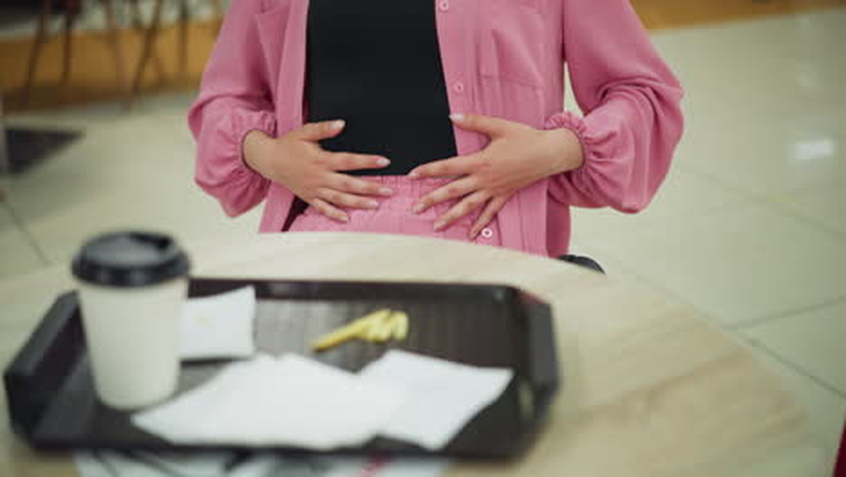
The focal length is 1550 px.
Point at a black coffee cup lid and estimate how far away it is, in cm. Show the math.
Location: (131, 259)
Edge pixels: (73, 264), (187, 257)
Apparent size = sqrt((187 - 73)^2 + (264 - 257)^2) = 114 px
True size ≈ 8.4 cm
Distance from the camera = focal length * true size / apparent size = 1550 * 8.4 / 114 = 114.2 cm
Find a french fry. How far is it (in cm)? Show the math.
Location: (349, 331)
Edge pixels: (313, 349), (389, 311)
Apparent size = sqrt((389 - 313)^2 + (349 - 311)^2) = 85 px
True size ≈ 7.2 cm
Distance from the camera = focal length * true size / apparent size = 1550 * 7.2 / 85 = 131.3 cm
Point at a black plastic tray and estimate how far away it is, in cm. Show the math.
Location: (291, 327)
Edge pixels: (4, 382), (552, 344)
Apparent size = sqrt((552 - 4)^2 + (382 - 344)^2) = 549 px
True size ≈ 45.6 cm
Distance from the camera = focal length * true size / apparent size = 1550 * 45.6 / 549 = 128.7 cm
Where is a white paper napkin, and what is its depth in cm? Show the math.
Location: (277, 405)
Edge pixels: (132, 416), (404, 398)
Apparent size = sqrt((404 - 132)^2 + (416 - 398)^2) = 273 px
True size ≈ 21.1 cm
Distance from the camera = focal length * true size / apparent size = 1550 * 21.1 / 273 = 119.8 cm
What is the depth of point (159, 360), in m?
1.204
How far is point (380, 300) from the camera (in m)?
1.370
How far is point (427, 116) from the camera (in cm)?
172.1
